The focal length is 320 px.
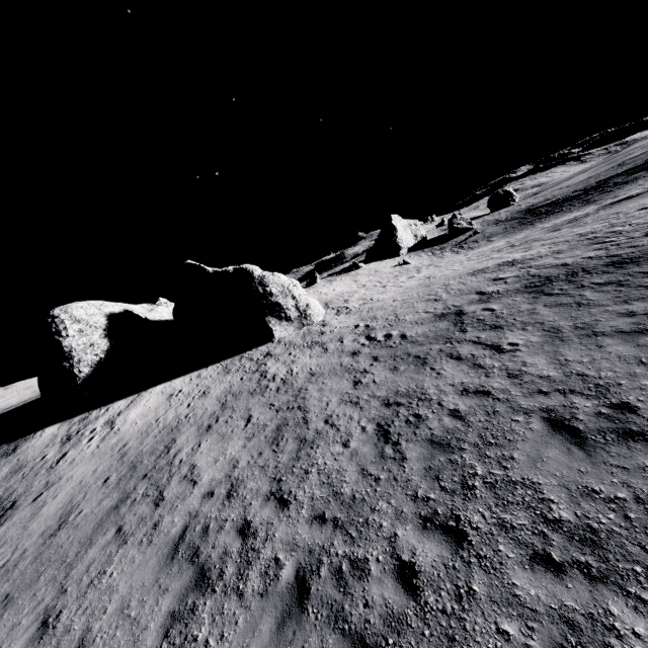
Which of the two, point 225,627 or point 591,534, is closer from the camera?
point 591,534

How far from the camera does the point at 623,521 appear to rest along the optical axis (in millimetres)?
4551

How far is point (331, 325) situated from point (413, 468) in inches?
599

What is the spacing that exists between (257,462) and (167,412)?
9346 millimetres

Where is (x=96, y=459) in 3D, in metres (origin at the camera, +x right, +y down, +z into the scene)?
(-10.40, 6.18, 14.82)

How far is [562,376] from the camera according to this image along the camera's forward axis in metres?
7.88

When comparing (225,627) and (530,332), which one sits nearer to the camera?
(225,627)

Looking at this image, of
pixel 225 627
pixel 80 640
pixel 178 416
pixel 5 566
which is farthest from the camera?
pixel 178 416

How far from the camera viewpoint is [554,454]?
601cm

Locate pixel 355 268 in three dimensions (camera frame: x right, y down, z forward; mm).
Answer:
(5251, -9085, 53344)

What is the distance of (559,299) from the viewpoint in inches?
465

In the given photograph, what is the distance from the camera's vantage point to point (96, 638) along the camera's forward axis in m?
6.45

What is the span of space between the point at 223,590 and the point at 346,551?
259 cm

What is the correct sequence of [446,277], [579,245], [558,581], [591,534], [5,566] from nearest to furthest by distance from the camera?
1. [558,581]
2. [591,534]
3. [5,566]
4. [579,245]
5. [446,277]

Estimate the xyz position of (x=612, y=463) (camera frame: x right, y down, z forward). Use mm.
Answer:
(4789, 2315, 5387)

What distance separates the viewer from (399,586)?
5.03 m

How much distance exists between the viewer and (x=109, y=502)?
11102mm

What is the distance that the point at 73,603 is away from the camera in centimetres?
756

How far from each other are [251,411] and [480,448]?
938 cm

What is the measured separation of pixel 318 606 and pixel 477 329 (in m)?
10.3

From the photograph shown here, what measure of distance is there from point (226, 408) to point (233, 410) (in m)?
0.69

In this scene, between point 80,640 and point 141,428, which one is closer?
point 80,640

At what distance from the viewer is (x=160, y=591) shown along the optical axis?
22.6 feet
